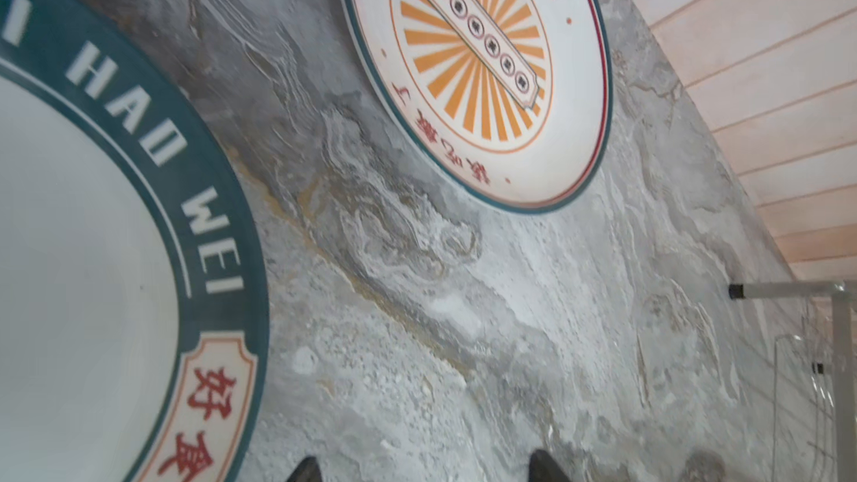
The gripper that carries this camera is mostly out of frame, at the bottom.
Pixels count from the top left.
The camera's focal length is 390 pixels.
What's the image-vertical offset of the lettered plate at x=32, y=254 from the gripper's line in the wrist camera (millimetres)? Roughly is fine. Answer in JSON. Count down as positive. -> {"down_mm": -38}
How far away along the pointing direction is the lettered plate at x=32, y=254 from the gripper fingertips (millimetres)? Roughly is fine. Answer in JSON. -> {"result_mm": 39}
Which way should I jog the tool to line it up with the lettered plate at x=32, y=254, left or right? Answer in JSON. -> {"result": "left"}
